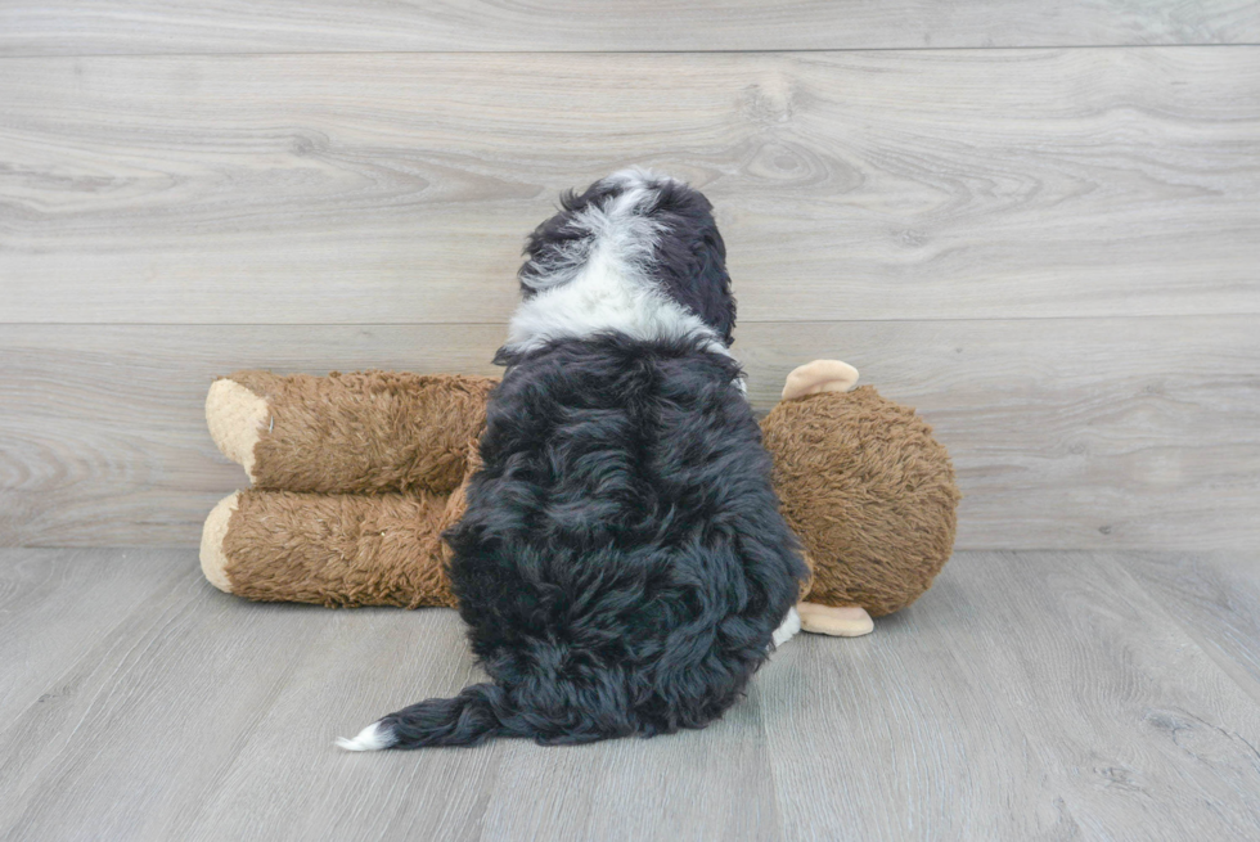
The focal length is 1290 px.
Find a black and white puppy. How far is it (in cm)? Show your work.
Position in the image: (617, 494)
Edge pixels: (581, 741), (658, 180)
Size in the image = √((658 - 581)² + (741 - 180)²) = 566 px
True size ≈ 31.3 cm
Depth = focal length × true size / size in the image = 1290 × 31.3 / 566 = 71.3 cm
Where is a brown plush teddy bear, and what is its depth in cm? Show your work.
Position in the image: (422, 453)
Edge pixels: (226, 499), (957, 499)
Size in the image = 957 - 226 = 731 px
True size ≈ 48.5 cm
Depth = focal length × true size / size in the image = 1290 × 48.5 / 731 = 85.6 cm
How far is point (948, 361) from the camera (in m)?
0.92
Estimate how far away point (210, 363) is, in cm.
92.9
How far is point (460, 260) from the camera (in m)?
0.91
